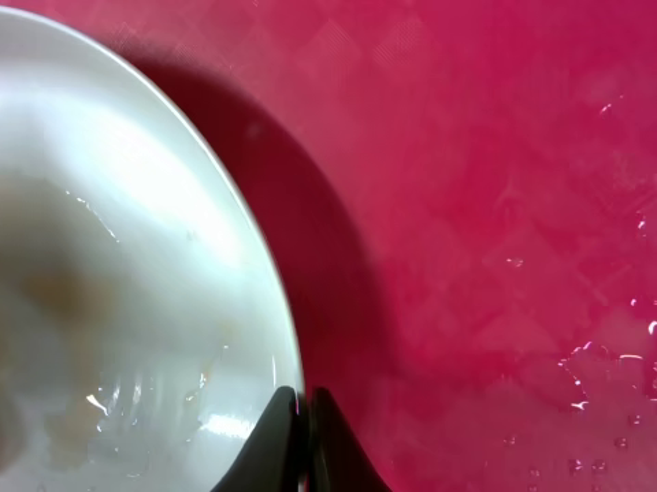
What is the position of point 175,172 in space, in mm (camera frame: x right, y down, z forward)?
(-38, -18, 107)

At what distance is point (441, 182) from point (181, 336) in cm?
7.6

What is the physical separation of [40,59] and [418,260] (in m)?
0.11

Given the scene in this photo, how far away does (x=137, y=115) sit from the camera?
4.19 inches

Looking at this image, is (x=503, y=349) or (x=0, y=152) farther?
(x=0, y=152)

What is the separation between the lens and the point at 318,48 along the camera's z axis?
10.1 cm

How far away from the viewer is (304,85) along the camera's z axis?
10.3cm

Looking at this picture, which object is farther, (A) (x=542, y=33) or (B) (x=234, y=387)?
(B) (x=234, y=387)

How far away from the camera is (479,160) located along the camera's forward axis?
0.317ft

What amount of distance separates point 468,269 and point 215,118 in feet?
0.23

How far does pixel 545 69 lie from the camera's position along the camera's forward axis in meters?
0.09

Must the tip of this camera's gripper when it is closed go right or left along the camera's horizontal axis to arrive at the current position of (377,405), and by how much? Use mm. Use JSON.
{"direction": "right", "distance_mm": 18}

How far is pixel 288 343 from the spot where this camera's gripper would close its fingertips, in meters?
0.02

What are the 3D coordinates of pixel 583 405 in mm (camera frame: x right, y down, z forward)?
(55, 34, 99)

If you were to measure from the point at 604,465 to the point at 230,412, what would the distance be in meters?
0.09

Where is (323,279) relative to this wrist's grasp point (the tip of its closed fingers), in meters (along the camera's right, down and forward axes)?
(0.005, -0.026, 0.013)

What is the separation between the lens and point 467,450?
0.11 metres

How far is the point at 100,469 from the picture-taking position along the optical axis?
0.418ft

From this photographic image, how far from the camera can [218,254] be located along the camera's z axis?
0.11 m

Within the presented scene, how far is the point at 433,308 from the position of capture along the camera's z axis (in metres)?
0.10

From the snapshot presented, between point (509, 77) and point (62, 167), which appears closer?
point (509, 77)

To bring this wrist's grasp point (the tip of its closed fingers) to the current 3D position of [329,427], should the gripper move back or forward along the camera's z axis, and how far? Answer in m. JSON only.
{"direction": "back", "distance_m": 0.022}

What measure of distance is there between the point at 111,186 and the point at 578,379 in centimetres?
12.0

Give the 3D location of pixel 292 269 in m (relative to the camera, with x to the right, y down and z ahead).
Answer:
(-0.009, 0.006, 0.110)
